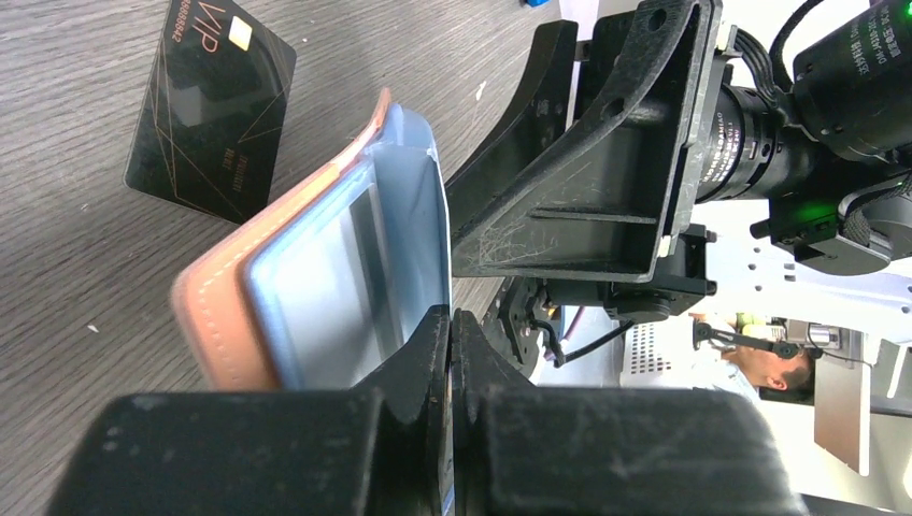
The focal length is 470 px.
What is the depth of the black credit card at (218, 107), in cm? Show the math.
True size ≈ 5.3 cm
Endpoints: (148, 89), (282, 124)
Apparent size = √((282 − 148)² + (124 − 89)²) = 138 px
Distance from the camera = focal length × true size / apparent size = 470 × 5.3 / 138 = 18.1 cm
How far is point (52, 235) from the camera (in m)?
0.132
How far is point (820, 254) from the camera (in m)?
0.249
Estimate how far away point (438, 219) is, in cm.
14.8
